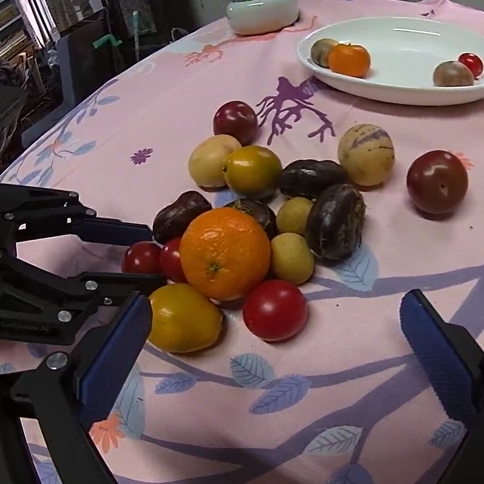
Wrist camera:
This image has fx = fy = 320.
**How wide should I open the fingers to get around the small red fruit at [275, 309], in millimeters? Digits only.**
30

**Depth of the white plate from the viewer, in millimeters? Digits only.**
356

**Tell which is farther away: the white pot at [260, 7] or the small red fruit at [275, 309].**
white pot

